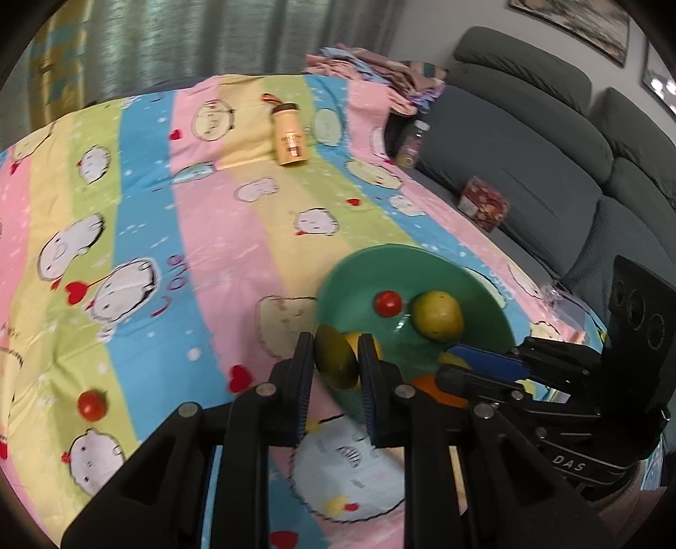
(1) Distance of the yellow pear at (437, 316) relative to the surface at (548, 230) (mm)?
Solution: 552
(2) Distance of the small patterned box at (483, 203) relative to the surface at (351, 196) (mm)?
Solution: 346
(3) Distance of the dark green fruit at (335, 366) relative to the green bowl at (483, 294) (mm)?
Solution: 229
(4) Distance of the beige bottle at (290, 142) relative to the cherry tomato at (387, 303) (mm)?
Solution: 399
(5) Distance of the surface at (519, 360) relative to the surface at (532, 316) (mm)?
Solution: 353
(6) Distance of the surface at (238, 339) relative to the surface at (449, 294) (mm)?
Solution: 243
